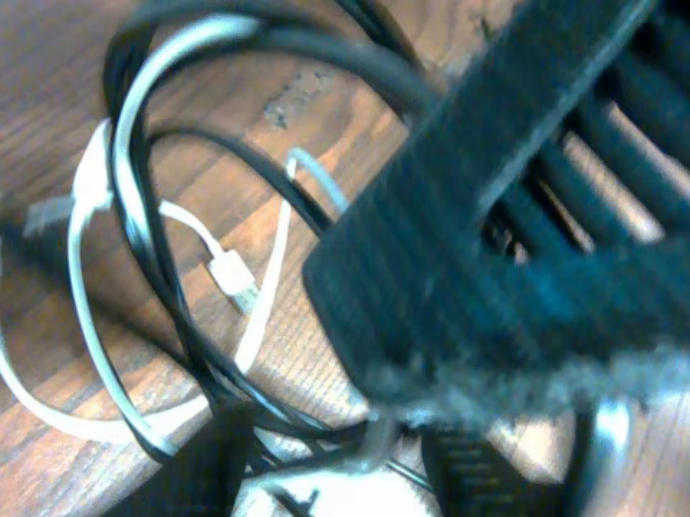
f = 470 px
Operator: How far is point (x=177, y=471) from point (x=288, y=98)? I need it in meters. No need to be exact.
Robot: 0.21
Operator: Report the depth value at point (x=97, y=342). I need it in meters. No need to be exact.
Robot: 0.18
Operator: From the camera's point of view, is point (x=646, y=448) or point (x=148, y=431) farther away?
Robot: point (x=646, y=448)
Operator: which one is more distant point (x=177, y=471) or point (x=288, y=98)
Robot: point (x=288, y=98)
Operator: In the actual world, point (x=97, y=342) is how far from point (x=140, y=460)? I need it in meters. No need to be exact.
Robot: 0.05
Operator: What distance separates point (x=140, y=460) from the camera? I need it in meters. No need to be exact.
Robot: 0.18
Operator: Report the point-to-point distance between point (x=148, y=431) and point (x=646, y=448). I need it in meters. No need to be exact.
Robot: 0.29
